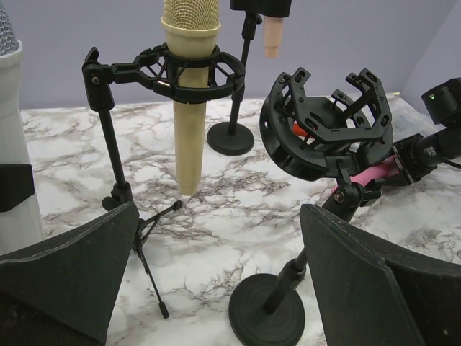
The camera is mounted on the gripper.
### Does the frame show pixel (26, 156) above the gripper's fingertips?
Yes.

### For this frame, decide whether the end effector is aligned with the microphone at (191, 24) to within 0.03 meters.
No.

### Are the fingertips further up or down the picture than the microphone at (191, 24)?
Down.

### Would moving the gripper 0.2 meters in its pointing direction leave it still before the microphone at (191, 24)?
No.

